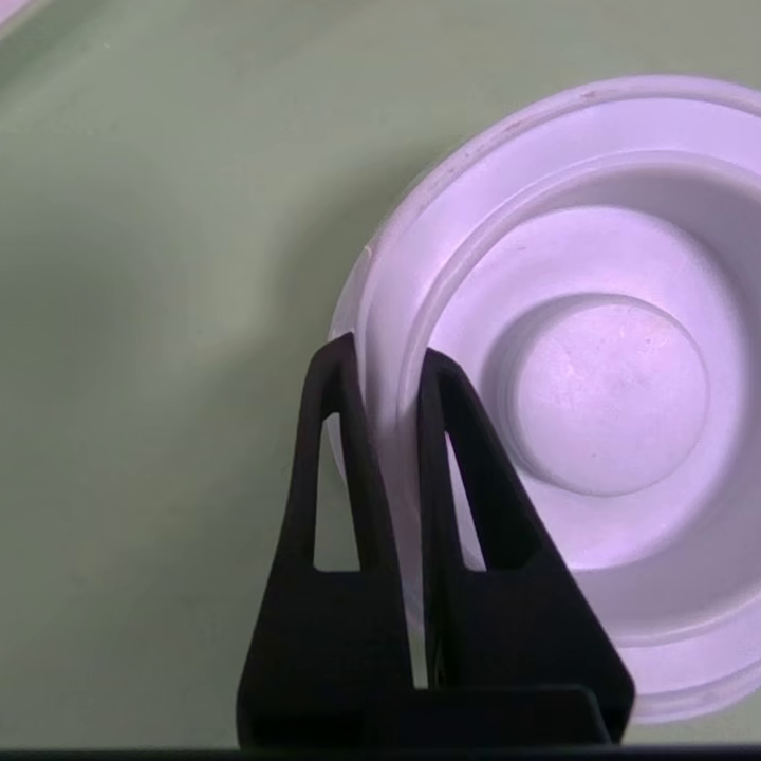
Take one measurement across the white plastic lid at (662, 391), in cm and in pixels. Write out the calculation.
Actual size ~ 13.9 cm
Edges: (578, 88), (747, 693)
Apparent size = sqrt((747 - 578)**2 + (693 - 88)**2) = 628 px
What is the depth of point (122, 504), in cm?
16.4
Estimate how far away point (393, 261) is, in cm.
15.2
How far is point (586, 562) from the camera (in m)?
0.174
